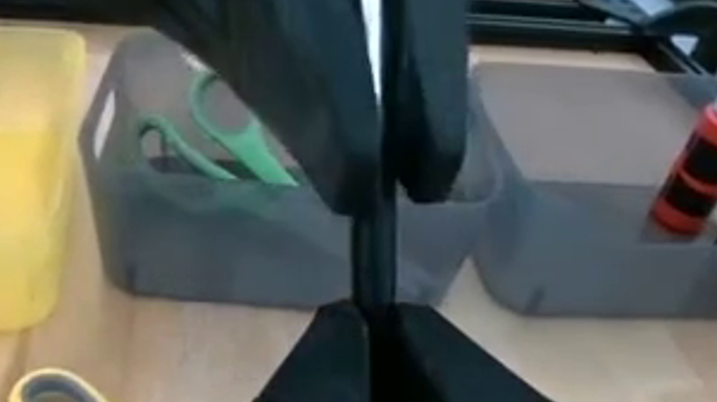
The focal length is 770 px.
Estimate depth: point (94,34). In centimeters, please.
57.9 cm.

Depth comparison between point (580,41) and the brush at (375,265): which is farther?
Point (580,41) lies farther out.

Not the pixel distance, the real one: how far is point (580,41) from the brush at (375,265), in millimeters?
Somewhere around 640 mm.

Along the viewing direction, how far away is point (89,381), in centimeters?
That's 33.1 cm.

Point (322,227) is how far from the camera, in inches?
It's 13.7 in away.

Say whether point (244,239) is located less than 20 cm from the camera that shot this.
no

